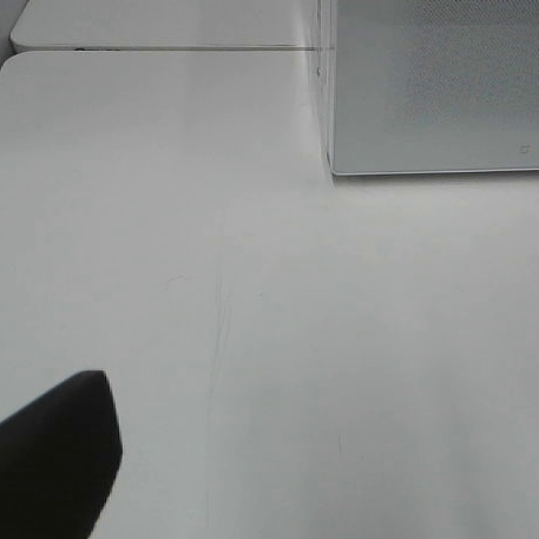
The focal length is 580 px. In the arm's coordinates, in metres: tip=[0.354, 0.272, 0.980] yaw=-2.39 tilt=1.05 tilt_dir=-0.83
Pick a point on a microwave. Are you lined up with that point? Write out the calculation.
Microwave: pixel (433, 85)
Where the gripper would land if it went straight down: below the image
Gap right in the image ≈ 0.070 m
Gap up in the image ≈ 0.343 m
Image right, in the arm's axes = (cos(yaw), sin(yaw)) = (cos(-2.39), sin(-2.39)) = (-0.731, -0.683)
Image up, in the arm's axes = (-sin(yaw), cos(yaw)) = (0.683, -0.731)
Move = gap right × image right + gap up × image up = 0.070 × (-0.731, -0.683) + 0.343 × (0.683, -0.731) = (0.183, -0.299) m
New position = tip + move = (0.354, 0.272) + (0.183, -0.299) = (0.537, -0.027) m
Length of the move = √(0.183² + (-0.299)²) = 0.351 m
Lined up (within 0.02 m)? 0.351 ≥ 0.02, so no
